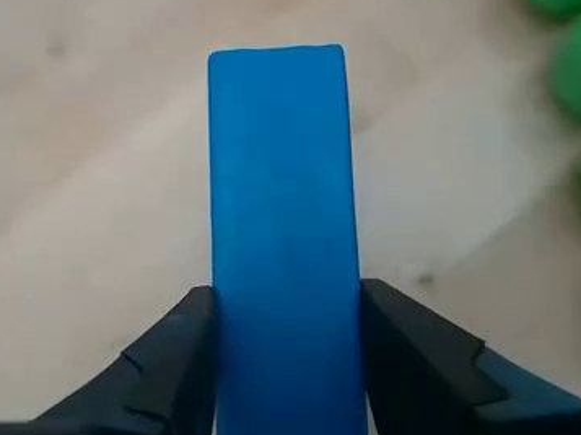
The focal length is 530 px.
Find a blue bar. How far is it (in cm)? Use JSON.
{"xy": [285, 251], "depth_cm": 10.1}
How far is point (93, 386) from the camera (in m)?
0.066
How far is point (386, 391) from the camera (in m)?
0.082
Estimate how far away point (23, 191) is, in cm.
17.3
